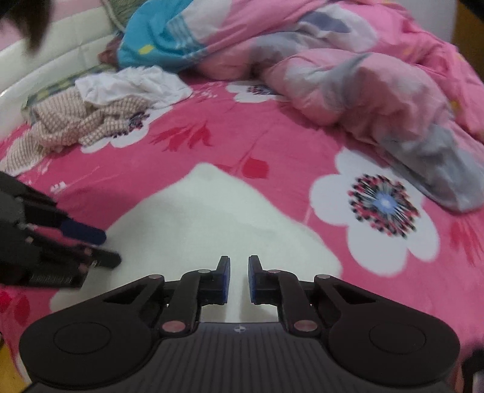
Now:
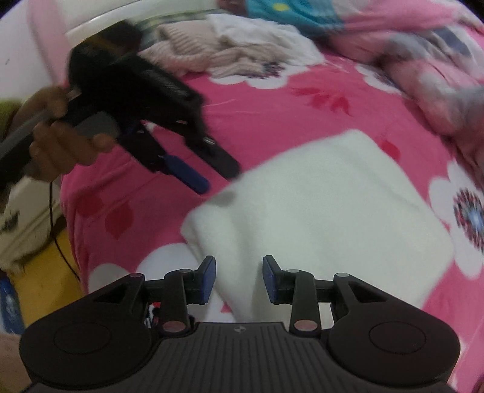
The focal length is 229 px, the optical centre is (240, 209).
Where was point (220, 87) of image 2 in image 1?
[88, 157]
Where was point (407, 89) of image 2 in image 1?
[281, 90]
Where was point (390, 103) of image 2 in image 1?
[261, 114]
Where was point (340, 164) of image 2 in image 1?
[169, 216]
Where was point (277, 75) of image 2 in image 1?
[141, 125]
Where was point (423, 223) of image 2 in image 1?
[282, 250]
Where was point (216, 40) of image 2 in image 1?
[83, 106]
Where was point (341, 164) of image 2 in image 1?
[171, 215]
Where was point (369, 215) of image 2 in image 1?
[198, 266]
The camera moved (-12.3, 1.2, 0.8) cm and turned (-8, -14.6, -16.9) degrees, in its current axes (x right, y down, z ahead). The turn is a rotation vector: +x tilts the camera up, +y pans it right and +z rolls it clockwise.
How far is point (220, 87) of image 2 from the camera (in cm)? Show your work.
In image 1: (88, 157)
Lens distortion: too large to triangulate
Depth ≈ 43.6 cm
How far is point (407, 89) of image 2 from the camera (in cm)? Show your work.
In image 1: (281, 90)
Lens distortion: too large to triangulate
Depth ≈ 42.2 cm
